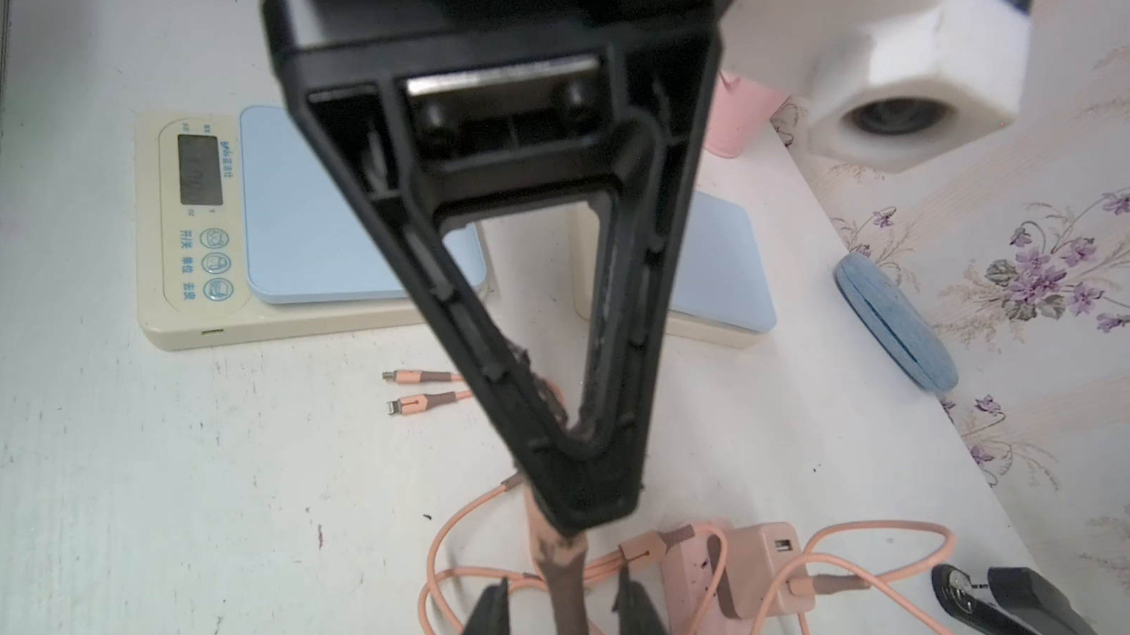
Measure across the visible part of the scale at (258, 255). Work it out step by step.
True span ≈ 12.8 cm
Edge pixels: (257, 106), (282, 337)
Apparent span = sqrt((282 - 257)^2 + (337 - 106)^2) = 232 px
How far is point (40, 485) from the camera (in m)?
0.198
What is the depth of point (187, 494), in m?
0.216
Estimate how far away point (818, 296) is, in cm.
49.7
